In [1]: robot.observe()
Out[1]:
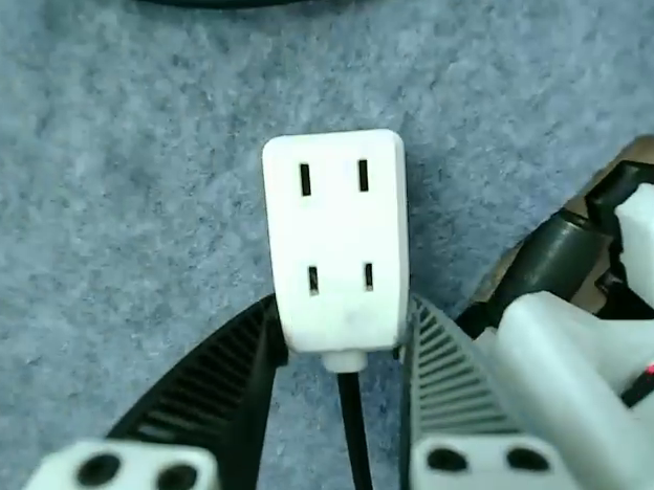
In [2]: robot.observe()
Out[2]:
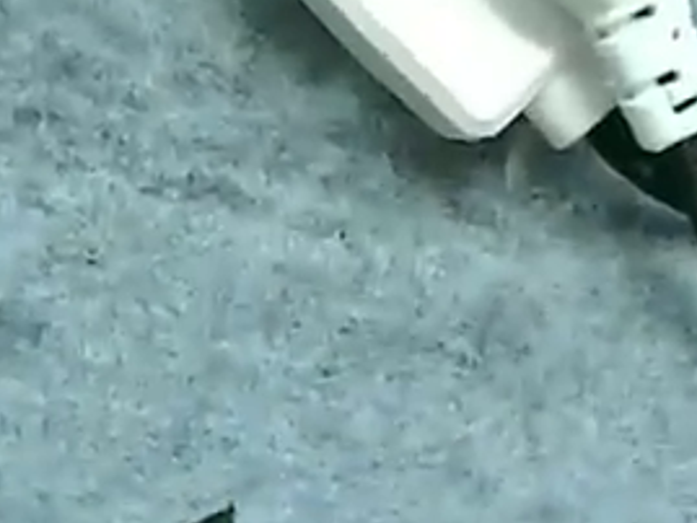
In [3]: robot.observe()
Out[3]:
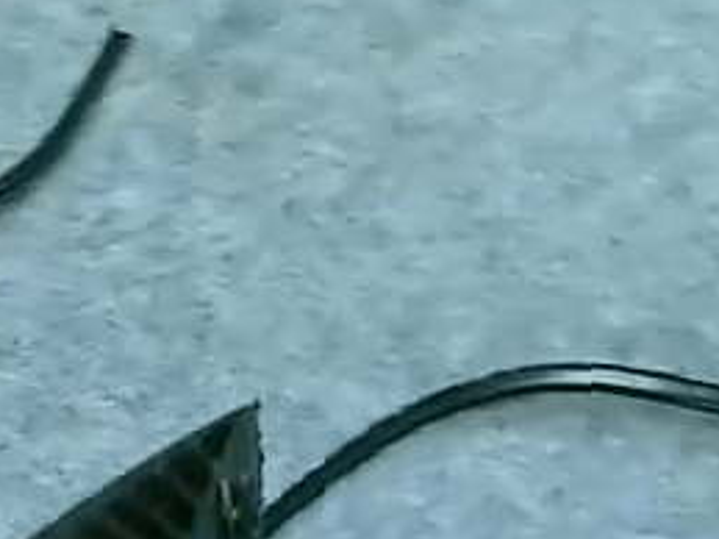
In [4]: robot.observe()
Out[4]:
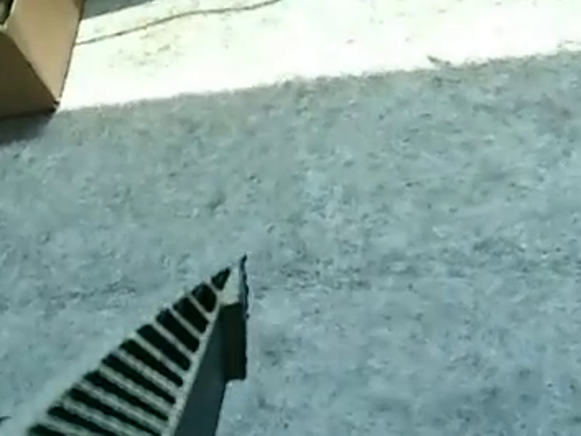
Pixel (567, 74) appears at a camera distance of 29 cm.
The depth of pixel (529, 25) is 31 cm.
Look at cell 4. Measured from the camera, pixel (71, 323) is 27 cm away.
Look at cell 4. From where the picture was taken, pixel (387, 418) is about 23 cm away.
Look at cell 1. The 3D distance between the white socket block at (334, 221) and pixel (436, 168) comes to 4 cm.
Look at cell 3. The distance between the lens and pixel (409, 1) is 22 cm.
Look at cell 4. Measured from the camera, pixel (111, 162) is 32 cm away.
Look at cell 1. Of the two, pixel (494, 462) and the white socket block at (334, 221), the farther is the white socket block at (334, 221).
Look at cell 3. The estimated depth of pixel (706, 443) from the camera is 24 cm.
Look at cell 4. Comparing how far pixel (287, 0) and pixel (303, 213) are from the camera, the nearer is pixel (303, 213).
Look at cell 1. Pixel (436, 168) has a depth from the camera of 13 cm.
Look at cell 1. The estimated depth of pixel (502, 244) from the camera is 14 cm.
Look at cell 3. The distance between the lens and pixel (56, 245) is 24 cm.
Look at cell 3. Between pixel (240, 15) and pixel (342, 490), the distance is 9 cm.
